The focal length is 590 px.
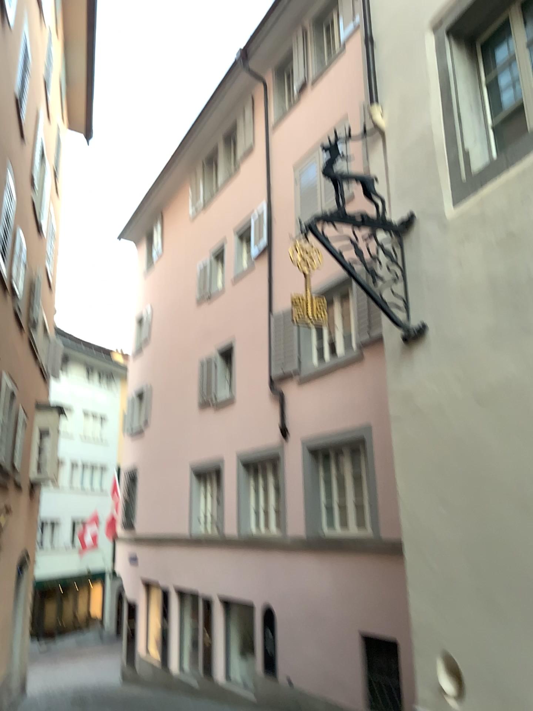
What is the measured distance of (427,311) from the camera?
14.1 feet

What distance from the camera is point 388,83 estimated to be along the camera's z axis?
4.89 meters

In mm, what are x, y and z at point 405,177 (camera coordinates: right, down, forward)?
(1083, -1381, 4660)

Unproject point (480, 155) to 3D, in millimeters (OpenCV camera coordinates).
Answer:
(1468, -1366, 4090)

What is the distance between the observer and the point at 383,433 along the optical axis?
4.77 metres

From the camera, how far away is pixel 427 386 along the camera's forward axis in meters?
4.24

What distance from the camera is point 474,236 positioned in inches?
153

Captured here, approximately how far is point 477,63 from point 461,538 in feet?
10.9

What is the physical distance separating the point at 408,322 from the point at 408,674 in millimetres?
2584

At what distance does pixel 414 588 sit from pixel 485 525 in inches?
37.0

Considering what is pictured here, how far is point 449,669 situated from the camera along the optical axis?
3.81 meters

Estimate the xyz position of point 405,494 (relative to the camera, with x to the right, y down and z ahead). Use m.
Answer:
(1.03, 1.05, 4.42)

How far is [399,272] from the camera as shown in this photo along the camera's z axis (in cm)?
463

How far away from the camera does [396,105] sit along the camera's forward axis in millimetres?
4801

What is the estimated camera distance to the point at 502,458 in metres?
3.52
